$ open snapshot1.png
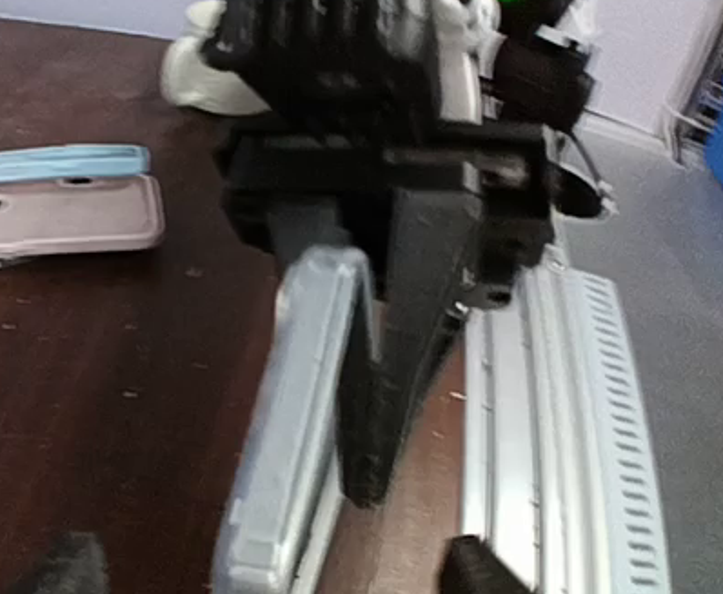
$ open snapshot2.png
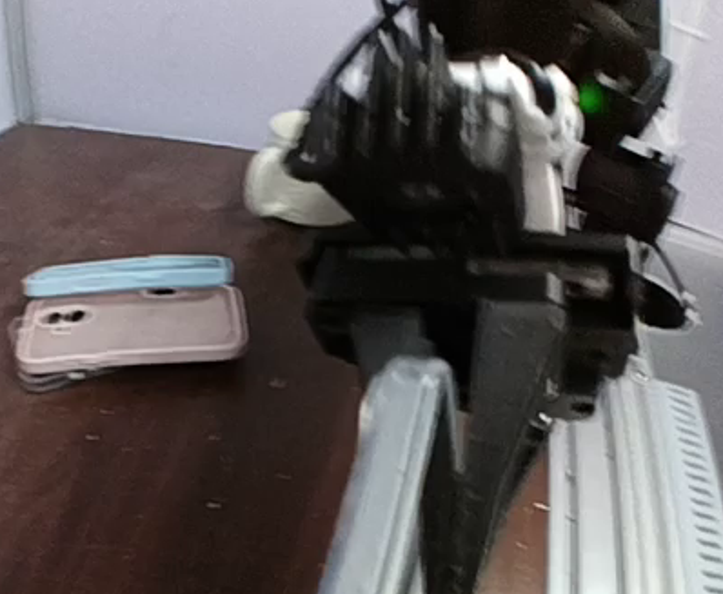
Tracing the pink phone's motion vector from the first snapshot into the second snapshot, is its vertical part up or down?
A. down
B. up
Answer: A
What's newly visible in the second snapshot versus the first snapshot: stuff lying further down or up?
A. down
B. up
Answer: B
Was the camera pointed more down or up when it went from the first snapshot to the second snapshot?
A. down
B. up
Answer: B
